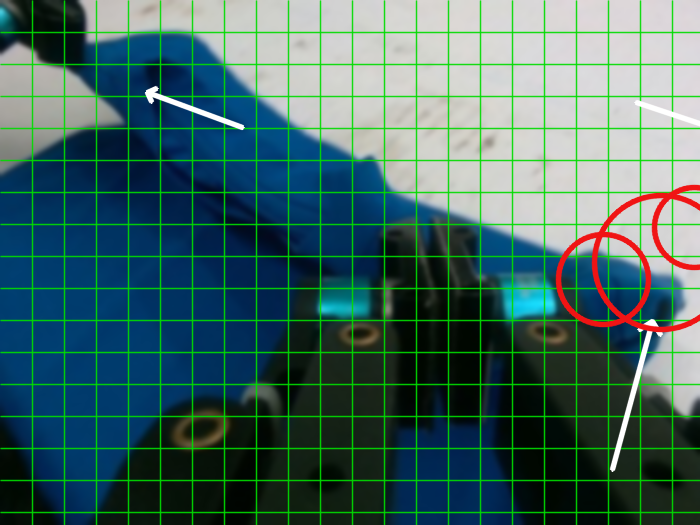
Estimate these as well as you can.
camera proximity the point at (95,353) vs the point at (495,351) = point at (495,351)
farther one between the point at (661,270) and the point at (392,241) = point at (661,270)
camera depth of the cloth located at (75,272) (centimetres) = 22.1
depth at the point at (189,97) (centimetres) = 20.8
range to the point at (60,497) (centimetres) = 15.9
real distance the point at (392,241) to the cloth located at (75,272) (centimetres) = 17.7
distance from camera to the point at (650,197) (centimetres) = 22.1
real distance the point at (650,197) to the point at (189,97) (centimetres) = 21.9
